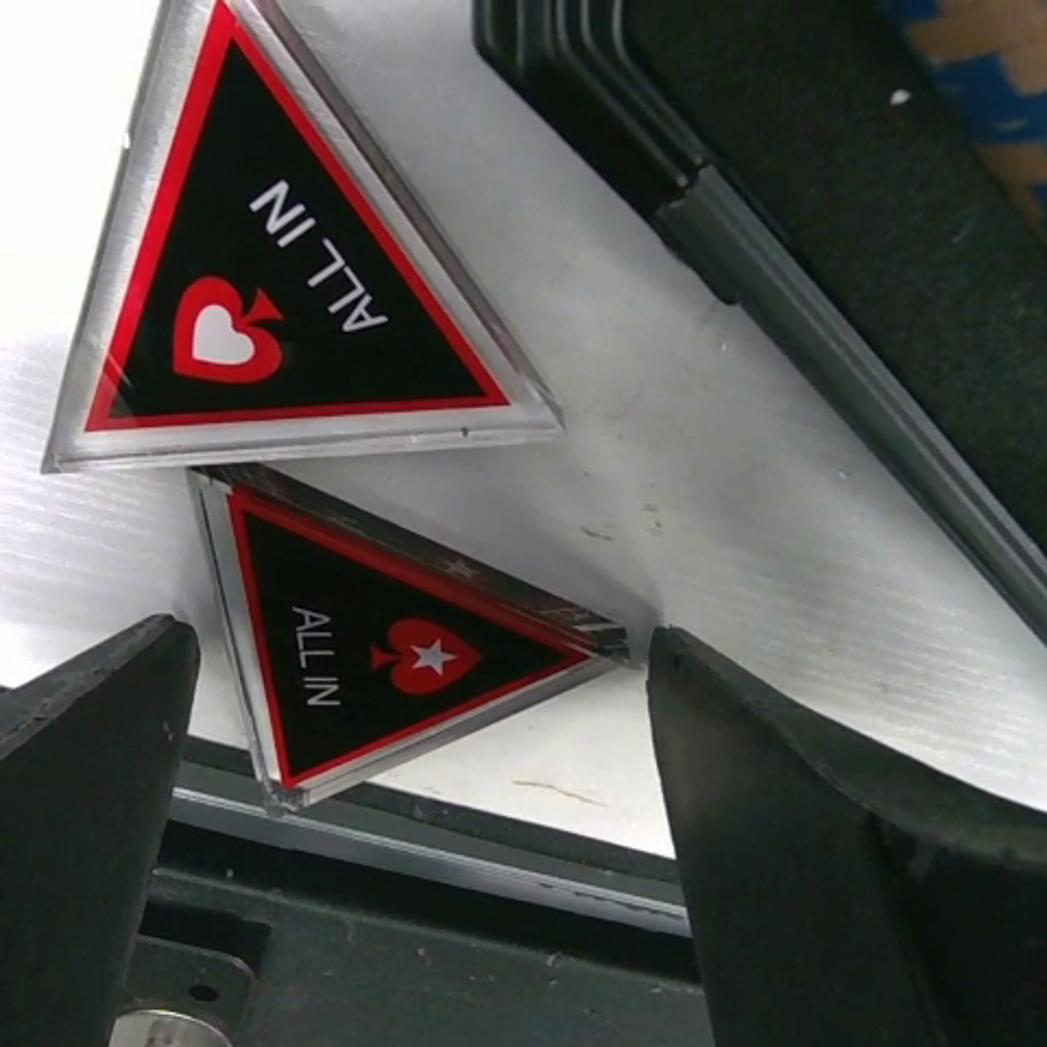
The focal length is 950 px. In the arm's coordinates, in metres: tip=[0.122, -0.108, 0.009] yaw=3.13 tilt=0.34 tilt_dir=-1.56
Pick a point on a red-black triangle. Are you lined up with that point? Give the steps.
Red-black triangle: pixel (282, 326)
Spot straight below the gripper: (416, 637)
Error right in the picture ≈ -0.016 m
Error up in the picture ≈ 0.052 m
Picture right, in the arm's axes = (cos(yaw), sin(yaw)) = (cos(3.13), sin(3.13)) = (-1.000, 0.012)
Picture up, in the arm's axes = (-sin(yaw), cos(yaw)) = (-0.012, -1.000)
Move = error right · picture right + error up · picture up = -0.016 · (-1.000, 0.012) + 0.052 · (-0.012, -1.000) = (0.015, -0.052) m
Target = tip + move = (0.122, -0.108) + (0.015, -0.052) = (0.137, -0.160) m
Distance to move = √(0.015² + (-0.052)²) = 0.054 m
Lined up (within 0.02 m)? 0.054 ≥ 0.02, so no
